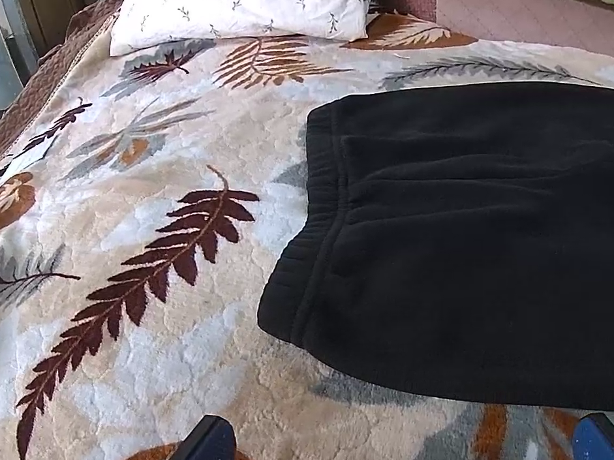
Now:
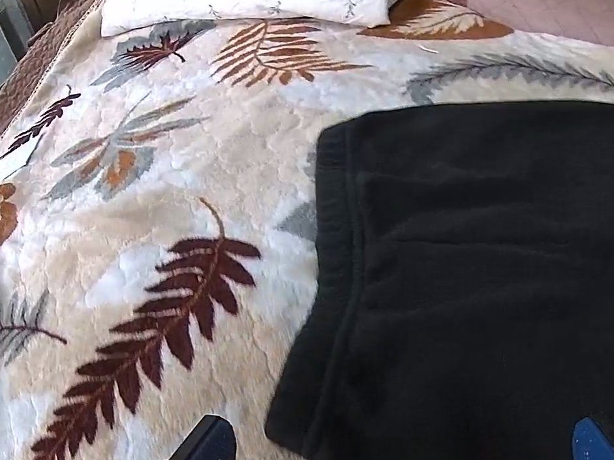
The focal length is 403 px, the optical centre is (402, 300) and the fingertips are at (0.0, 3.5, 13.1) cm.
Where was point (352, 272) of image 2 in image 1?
[337, 203]
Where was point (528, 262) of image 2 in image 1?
[490, 191]
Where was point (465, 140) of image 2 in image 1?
[433, 114]
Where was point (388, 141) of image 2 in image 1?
[368, 118]
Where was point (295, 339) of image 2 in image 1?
[285, 248]
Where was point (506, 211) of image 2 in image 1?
[469, 158]
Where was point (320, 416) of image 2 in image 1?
[307, 303]
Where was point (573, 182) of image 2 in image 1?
[529, 140]
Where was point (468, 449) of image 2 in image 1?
[443, 331]
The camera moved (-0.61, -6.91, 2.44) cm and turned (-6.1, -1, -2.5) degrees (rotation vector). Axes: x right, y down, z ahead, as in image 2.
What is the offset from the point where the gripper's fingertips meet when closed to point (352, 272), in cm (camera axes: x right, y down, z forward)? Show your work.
In image 1: (337, 203)
Lens distortion: small
Corrected for the turn = (337, 203) rotated by (6.1, 1, 2.5) degrees = (348, 154)
Parallax in y = 154 - 272 = -118 px
Pixels from centre = 154 - 300 = -146 px
Depth = (focal length * move down - pixels from centre * move ahead) / parallax = (403 * (-6.91) - (-146) * 2.44) / (-118) = (-2784.73 - (-356.24)) / (-118) = -2428.49 / (-118) = 20.6 cm
Right of the camera = (x - centre x) * depth / focal length = (352 - 402) * 20.6 / 403 = -2.6 cm
Down from the camera = (y - centre y) * depth / focal length = (272 - 300) * 20.6 / 403 = -1.4 cm
From the fingertips = (right, down, depth) - fingertips = (-2.6, -1.4, 20.6) - (0.0, 3.5, 13.1) = (-2.6, -4.9, 7.5) cm
Would the fingertips close on that exact spot? no
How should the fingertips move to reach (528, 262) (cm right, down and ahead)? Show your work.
In image 1: (490, 191)
Lens distortion: small
Corrected for the turn = (490, 191) rotated by (6.1, 1, 2.5) degrees = (506, 147)
Parallax in y = 147 - 262 = -115 px
Pixels from centre = 147 - 300 = -153 px
Depth = (focal length * move down - pixels from centre * move ahead) / parallax = (403 * (-6.91) - (-153) * 2.44) / (-115) = (-2784.73 - (-373.32)) / (-115) = -2411.41 / (-115) = 21.0 cm
Right of the camera: about 6.8 cm
Down from the camera: about -2.1 cm
From the fingertips = (right, down, depth) - fingertips = (6.8, -2.1, 21.0) - (0.0, 3.5, 13.1) = (6.8, -5.6, 7.9) cm
Would the fingertips close on that exact spot? no
